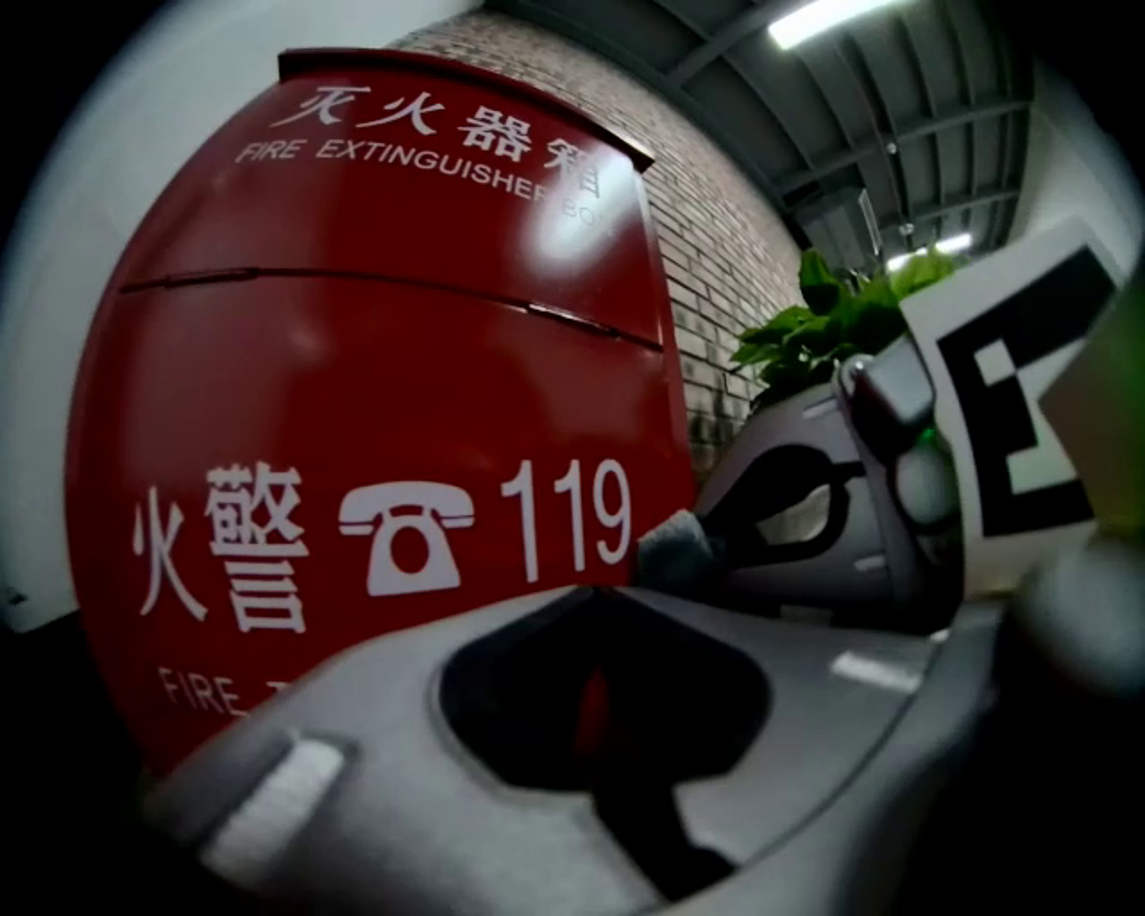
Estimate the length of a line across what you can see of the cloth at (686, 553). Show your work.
True size ~ 3.9 cm
Edge pixels: (637, 546), (715, 557)
Size in pixels = sqrt((715 - 637)**2 + (557 - 546)**2) = 79 px
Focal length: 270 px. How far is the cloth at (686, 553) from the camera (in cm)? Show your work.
Depth = focal length * true size / size in pixels = 270 * 3.9 / 79 = 13.3 cm
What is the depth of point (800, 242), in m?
1.916
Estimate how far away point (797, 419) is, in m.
0.102
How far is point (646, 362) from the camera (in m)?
0.155
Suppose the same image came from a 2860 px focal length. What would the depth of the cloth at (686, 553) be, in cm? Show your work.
Depth = focal length * true size / size in pixels = 2860 * 3.9 / 79 = 141.2 cm
